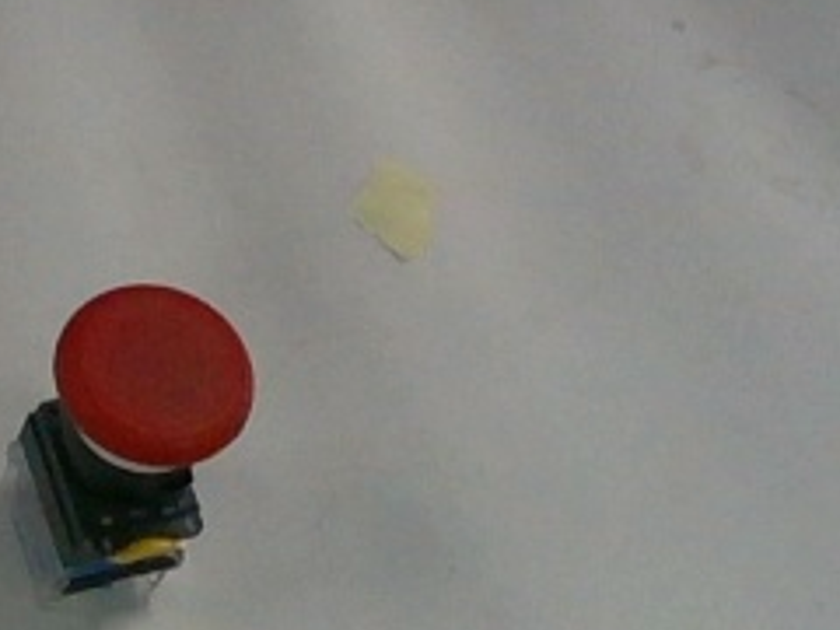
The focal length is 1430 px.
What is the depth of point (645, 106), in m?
0.486
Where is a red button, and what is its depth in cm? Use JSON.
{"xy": [152, 369], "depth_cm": 26.3}
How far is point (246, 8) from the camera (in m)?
0.450
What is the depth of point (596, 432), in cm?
38.8
